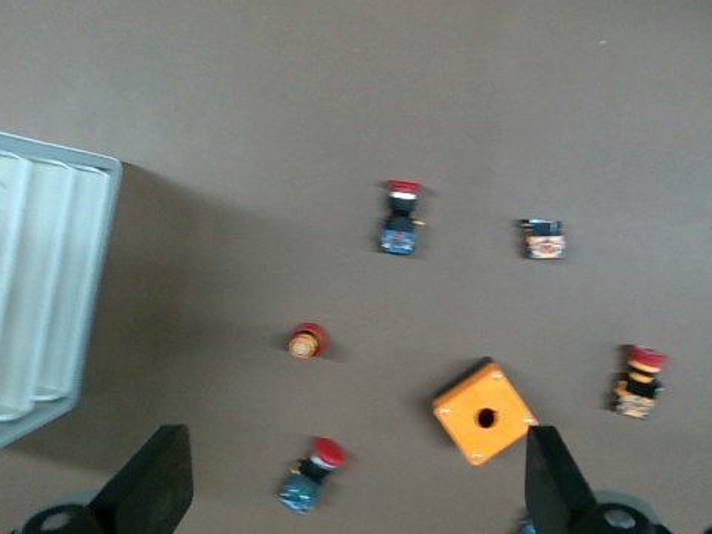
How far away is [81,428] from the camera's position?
2.255 ft

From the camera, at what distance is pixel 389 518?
2.172 ft

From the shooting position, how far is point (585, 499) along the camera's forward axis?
114mm

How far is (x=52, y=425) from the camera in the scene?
0.690 m

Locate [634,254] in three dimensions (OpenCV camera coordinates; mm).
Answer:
(313, -14, 615)

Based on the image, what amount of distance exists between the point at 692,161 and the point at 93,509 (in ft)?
2.180

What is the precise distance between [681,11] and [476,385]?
46.8 centimetres

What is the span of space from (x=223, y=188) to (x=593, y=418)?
1.615 feet

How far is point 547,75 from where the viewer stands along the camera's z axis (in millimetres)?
610

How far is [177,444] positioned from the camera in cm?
14.9

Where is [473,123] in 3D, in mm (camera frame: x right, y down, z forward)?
(131, -160, 621)

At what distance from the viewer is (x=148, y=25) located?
25.48 inches

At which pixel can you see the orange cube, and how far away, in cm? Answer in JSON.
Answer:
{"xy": [482, 410], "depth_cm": 58.6}

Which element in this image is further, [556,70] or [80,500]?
[80,500]

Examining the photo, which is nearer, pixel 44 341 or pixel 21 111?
pixel 44 341

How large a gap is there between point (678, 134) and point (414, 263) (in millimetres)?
328

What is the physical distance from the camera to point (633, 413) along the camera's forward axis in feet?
1.969

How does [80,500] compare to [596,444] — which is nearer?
[596,444]
